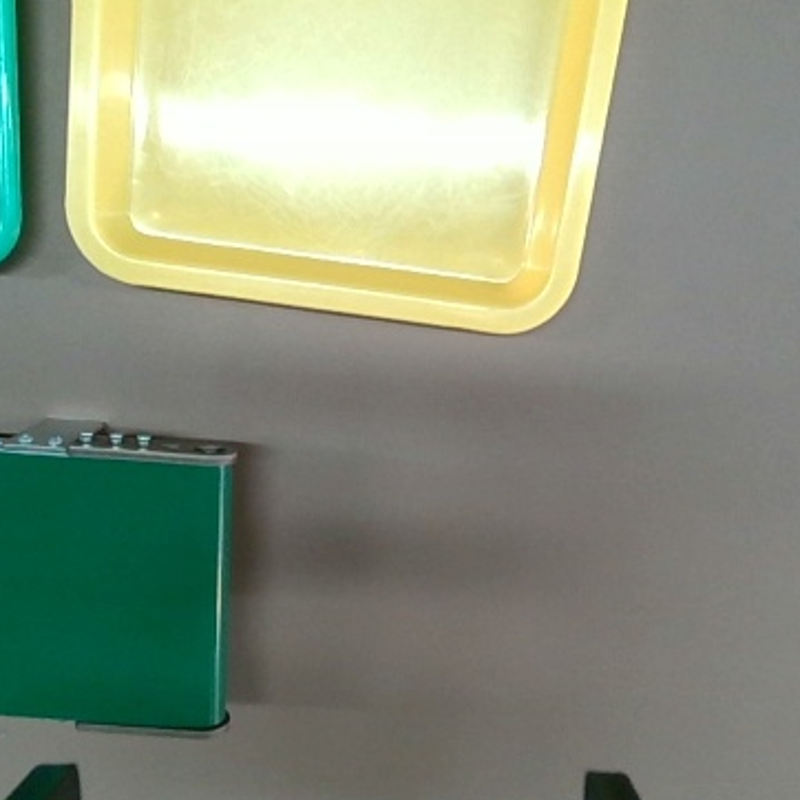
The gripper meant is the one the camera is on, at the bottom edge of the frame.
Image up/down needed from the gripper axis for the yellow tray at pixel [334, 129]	up
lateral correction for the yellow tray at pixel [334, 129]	left
